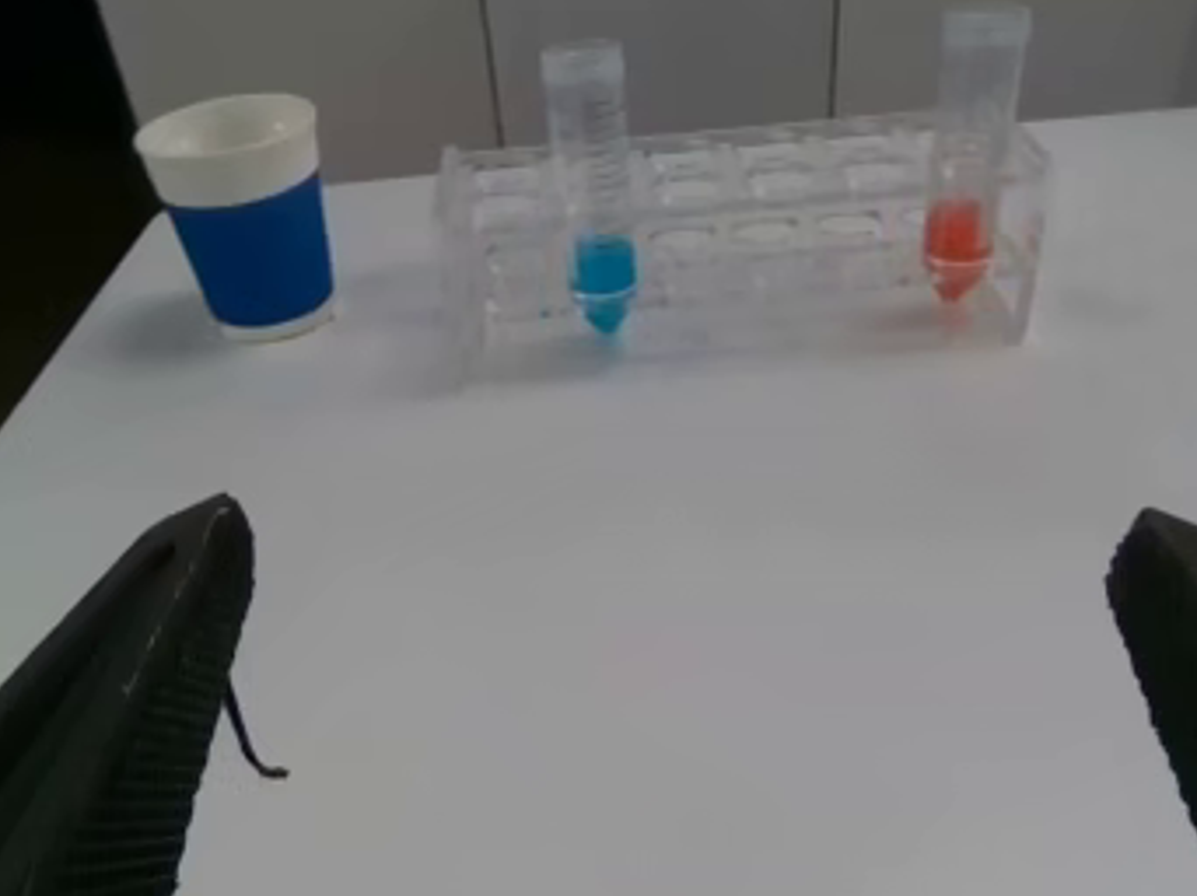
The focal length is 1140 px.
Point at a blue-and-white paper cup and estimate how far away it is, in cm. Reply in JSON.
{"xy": [232, 166], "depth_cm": 46.7}
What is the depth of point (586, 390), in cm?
46.5
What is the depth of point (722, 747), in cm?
31.7
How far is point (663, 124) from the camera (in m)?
1.354
